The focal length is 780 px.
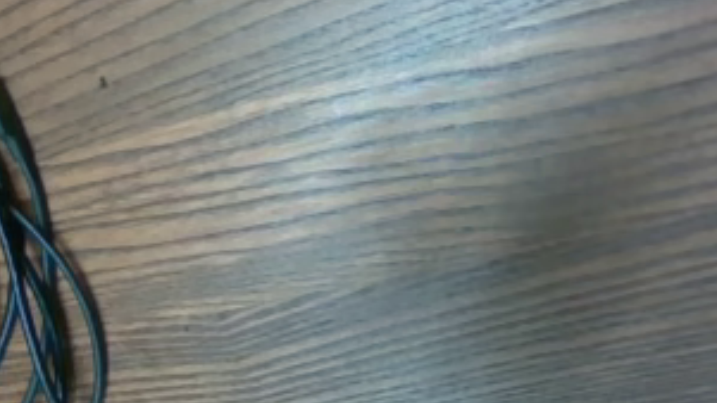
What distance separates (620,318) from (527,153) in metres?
0.06

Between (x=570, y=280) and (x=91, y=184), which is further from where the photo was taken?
(x=91, y=184)

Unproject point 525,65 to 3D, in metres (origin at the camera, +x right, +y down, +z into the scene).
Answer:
(0.053, -0.044, 0.258)

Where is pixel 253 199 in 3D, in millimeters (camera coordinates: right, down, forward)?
(-39, -1, 280)

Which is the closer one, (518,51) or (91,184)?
(518,51)

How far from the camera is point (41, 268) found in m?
0.30

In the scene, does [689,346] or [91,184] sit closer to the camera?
[689,346]

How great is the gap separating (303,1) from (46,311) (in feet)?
0.52

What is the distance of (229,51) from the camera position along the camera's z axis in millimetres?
273

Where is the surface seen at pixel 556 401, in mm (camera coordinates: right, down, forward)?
(66, 68, 272)

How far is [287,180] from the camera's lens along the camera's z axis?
0.28 metres

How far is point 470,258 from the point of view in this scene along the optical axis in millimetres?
270

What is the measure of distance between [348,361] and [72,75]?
150mm

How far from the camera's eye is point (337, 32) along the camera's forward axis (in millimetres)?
267

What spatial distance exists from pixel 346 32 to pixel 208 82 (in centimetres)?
5.3

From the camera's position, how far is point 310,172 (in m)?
0.28

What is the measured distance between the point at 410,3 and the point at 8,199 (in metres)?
0.17

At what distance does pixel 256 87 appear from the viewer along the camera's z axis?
274 mm

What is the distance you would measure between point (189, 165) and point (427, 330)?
104 millimetres

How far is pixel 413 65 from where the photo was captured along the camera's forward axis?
264mm

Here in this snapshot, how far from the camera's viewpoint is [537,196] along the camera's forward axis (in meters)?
0.26
